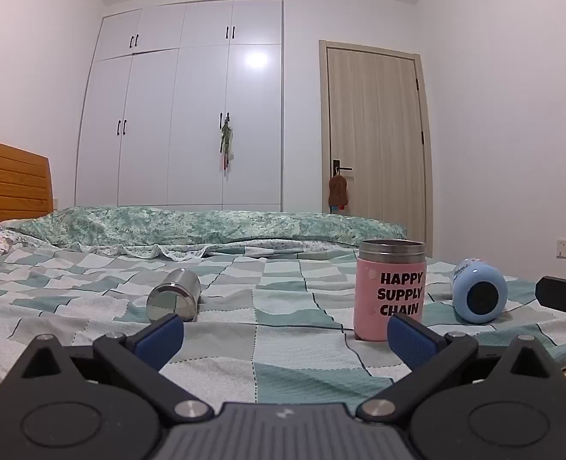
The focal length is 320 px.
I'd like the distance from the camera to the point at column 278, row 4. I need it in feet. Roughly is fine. It's 8 ft away.
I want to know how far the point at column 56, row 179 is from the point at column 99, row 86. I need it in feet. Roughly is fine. That's roughly 3 ft.
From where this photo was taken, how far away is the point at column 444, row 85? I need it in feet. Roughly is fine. Estimated at 7 ft.
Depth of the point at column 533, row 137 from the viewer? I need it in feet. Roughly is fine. It's 4 ft away.
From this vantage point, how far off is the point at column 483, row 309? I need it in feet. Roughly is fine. Close to 1 ft.
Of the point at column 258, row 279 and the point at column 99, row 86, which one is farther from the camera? The point at column 99, row 86 lies farther out.
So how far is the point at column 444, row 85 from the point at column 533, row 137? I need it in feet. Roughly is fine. The distance is about 4 ft.
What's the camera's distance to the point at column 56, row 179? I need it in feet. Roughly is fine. That's 7 ft.
